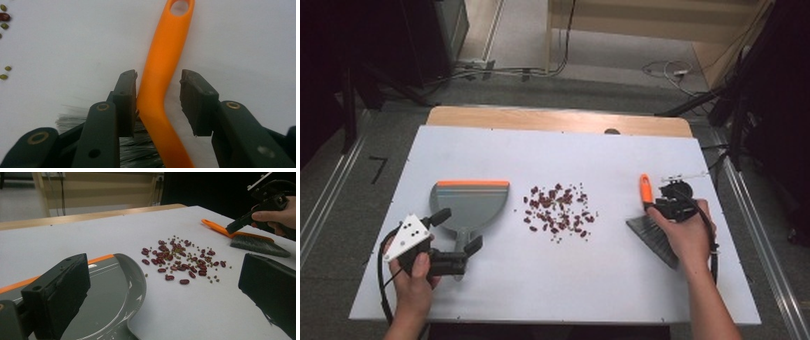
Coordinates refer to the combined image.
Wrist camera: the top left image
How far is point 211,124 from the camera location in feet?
0.246

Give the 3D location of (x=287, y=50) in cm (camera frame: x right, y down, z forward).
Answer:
(11.5, -2.8, 12.4)

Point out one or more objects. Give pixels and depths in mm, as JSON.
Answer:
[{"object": "brush handle", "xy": [164, 70], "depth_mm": 103}]

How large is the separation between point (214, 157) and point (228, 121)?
6.1 centimetres

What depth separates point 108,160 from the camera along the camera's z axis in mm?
44

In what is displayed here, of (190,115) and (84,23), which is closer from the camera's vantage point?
(190,115)

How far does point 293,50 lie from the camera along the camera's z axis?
0.124 metres

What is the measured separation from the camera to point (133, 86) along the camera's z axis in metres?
0.082

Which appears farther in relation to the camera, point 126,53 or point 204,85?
point 126,53

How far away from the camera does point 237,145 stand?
52 millimetres

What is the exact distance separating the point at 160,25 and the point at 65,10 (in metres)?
0.094

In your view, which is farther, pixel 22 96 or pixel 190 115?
pixel 22 96

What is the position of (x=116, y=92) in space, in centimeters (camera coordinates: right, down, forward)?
(-1.5, 0.4, 7.5)

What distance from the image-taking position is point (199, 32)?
0.131 meters

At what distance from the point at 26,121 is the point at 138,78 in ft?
0.313

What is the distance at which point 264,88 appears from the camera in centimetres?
11.7

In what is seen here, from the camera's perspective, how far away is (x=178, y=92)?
0.119 metres

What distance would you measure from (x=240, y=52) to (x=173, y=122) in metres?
0.081
